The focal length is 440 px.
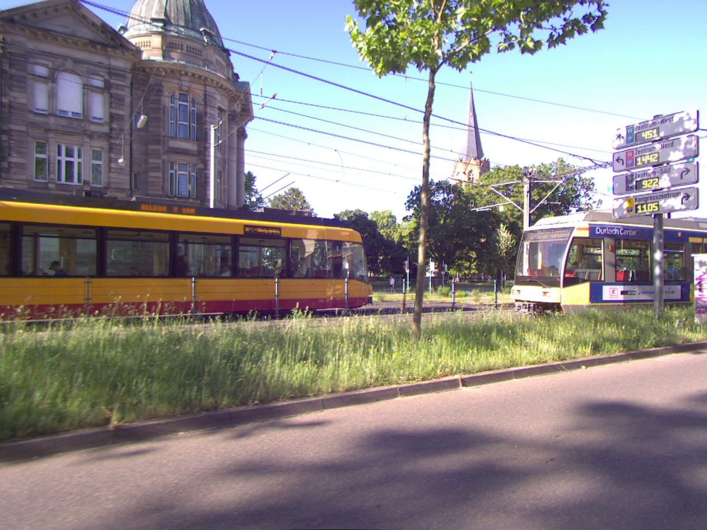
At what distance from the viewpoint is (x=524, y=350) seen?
673 centimetres

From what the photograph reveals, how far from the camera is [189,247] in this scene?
1243 centimetres

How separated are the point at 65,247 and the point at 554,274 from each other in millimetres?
15093

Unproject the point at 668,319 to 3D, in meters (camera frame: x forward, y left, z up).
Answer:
(10.24, -7.23, -1.20)

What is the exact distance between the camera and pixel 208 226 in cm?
1259

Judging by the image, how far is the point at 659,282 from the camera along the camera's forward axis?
14281 mm

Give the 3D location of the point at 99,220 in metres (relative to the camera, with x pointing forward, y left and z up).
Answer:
(11.10, 6.61, 1.11)

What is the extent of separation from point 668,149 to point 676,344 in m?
4.37

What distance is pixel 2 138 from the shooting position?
27609mm

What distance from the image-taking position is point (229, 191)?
38830 mm

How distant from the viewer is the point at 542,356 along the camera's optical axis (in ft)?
22.0

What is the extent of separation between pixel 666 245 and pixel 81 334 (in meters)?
16.8

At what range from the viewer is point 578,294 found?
42.6 ft

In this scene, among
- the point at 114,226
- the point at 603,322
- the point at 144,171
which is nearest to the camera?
the point at 603,322

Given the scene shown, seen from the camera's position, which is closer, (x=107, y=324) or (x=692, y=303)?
(x=107, y=324)

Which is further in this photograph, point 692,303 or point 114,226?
point 114,226

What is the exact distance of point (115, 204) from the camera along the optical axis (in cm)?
1136

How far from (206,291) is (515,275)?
371 inches

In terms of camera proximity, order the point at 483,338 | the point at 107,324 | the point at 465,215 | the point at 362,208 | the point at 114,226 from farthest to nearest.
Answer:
the point at 362,208, the point at 465,215, the point at 114,226, the point at 483,338, the point at 107,324

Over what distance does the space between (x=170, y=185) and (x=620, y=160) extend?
118 ft

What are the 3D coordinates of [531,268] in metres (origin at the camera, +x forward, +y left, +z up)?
(15.45, -6.22, -0.11)

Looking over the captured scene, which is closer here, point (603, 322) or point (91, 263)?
point (603, 322)

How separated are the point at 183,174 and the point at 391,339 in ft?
123
